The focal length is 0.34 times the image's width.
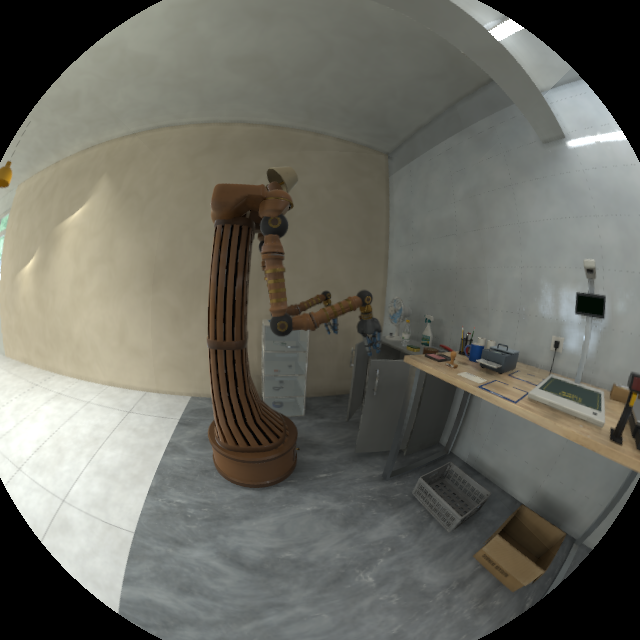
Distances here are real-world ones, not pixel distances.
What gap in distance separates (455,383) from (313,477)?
106.0 centimetres

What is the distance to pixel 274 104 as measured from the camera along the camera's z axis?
55.43 inches

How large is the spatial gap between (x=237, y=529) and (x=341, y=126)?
3.56 metres

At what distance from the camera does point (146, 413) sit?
1.42 meters

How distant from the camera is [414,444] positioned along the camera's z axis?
135.6 cm

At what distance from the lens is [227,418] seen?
0.98m

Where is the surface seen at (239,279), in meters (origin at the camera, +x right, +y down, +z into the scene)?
(-0.375, -0.189, 0.943)

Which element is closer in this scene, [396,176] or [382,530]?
[382,530]

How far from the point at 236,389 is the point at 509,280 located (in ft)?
5.83

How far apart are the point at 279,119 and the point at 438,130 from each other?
5.702 ft

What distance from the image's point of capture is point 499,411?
99.6cm

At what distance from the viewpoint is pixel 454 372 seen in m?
0.79

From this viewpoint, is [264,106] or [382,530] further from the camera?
[264,106]

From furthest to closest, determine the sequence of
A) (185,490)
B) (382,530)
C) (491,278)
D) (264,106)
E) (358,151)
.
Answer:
1. (358,151)
2. (264,106)
3. (491,278)
4. (185,490)
5. (382,530)

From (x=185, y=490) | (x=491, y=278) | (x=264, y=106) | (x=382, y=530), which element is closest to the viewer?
(x=382, y=530)

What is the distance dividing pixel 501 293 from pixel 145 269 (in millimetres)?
3071

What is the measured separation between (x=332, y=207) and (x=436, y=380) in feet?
6.46

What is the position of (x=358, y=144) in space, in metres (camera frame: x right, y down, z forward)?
(0.497, -2.267, 2.099)

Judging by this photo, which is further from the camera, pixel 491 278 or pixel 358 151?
pixel 358 151

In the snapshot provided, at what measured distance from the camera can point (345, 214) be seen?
2187 millimetres

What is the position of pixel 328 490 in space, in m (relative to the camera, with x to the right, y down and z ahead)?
(0.052, 1.048, 1.032)

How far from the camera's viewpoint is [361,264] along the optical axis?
2.32 metres

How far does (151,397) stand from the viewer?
67.20 inches
